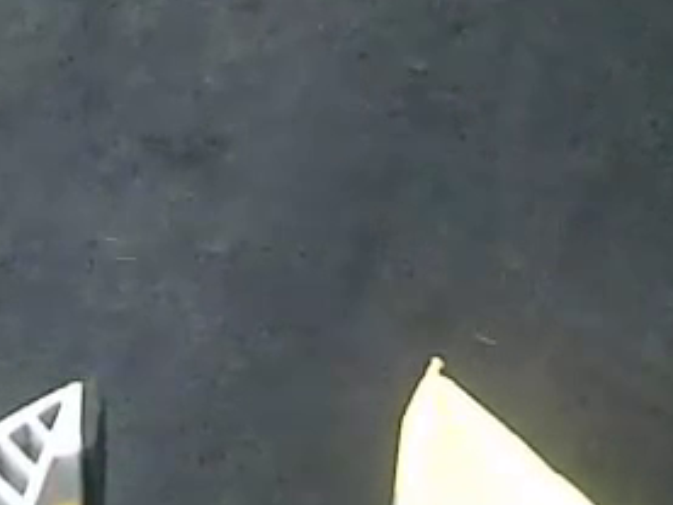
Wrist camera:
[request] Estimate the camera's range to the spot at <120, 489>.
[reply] 16.7 centimetres
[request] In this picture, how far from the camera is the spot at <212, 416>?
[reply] 17.1 centimetres
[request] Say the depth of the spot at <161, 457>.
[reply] 16.9 centimetres
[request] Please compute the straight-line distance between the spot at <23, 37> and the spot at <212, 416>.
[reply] 7.6 centimetres
